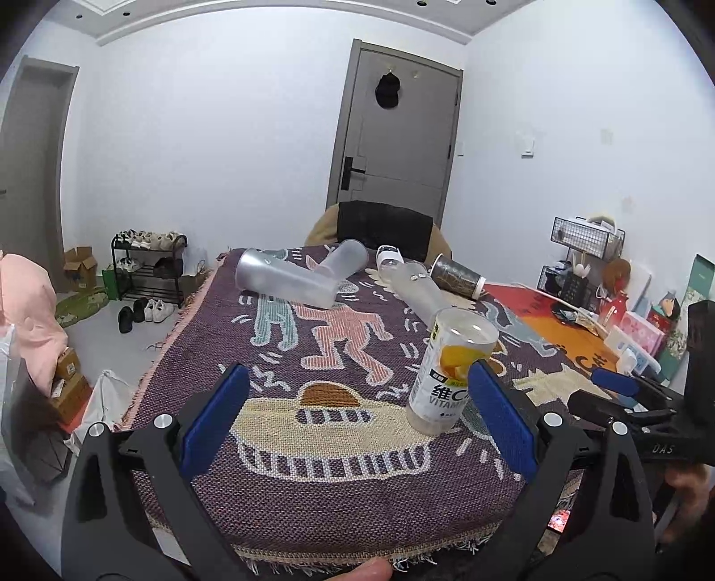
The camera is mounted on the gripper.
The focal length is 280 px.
Input: How much is the width of the frosted translucent cup @ (286, 279)?
A) 3 in B) 23 in C) 6 in D) 11 in
Output: A) 3 in
Input: Which of these is closer to the viewer: the frosted translucent cup @ (286, 279) or the desk @ (313, 500)?
A) the frosted translucent cup B) the desk
Output: B) the desk
Input: For the log: distance between the white lid @ (467, 322) and the frosted translucent cup @ (286, 279)?
A) 27 in B) 10 in C) 14 in D) 19 in
Output: C) 14 in
Input: Tell me the distance from the viewpoint to the lemon-printed label @ (451, 366).
A) 9 in B) 6 in
Output: A) 9 in
Input: the depth at the white lid @ (467, 322)?
A) 9 in B) 14 in
Output: A) 9 in
